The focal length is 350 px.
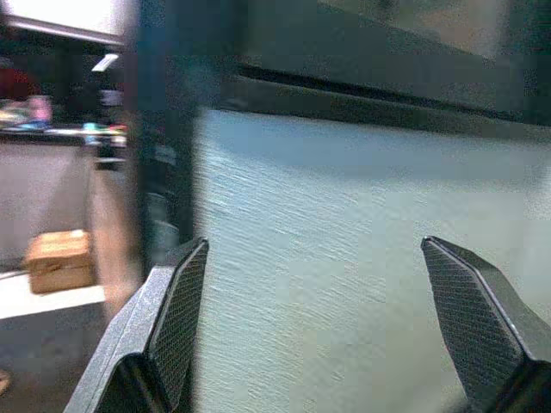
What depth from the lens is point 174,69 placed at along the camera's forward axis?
0.205m

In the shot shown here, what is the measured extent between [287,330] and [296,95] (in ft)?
0.640

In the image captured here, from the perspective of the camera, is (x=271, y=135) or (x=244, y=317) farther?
(x=244, y=317)

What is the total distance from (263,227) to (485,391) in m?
0.190

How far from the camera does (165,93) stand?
21.1 cm

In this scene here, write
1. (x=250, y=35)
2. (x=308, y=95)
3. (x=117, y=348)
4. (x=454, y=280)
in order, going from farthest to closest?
(x=308, y=95)
(x=250, y=35)
(x=454, y=280)
(x=117, y=348)

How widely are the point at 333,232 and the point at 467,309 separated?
0.215 meters

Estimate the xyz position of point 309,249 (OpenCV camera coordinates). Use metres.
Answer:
(0.030, 0.039, 0.291)

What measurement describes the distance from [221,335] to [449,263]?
8.16 inches

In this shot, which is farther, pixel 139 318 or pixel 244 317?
pixel 244 317

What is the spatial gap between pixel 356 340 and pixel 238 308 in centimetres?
16.1

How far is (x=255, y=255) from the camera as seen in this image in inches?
10.24

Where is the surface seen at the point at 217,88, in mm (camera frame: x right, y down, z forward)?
(-33, -68, 208)

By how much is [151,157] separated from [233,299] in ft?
0.387

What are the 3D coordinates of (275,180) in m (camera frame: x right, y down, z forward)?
(0.002, -0.016, 0.250)

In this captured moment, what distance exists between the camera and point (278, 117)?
23.5 centimetres

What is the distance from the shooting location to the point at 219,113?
212 millimetres

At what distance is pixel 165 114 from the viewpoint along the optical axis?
21.4 cm

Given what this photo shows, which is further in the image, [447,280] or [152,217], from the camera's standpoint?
[152,217]

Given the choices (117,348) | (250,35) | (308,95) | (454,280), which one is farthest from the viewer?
(308,95)

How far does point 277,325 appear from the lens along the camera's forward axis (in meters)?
0.295

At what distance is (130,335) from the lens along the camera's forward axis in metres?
0.069

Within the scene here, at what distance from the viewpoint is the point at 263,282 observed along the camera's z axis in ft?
0.897
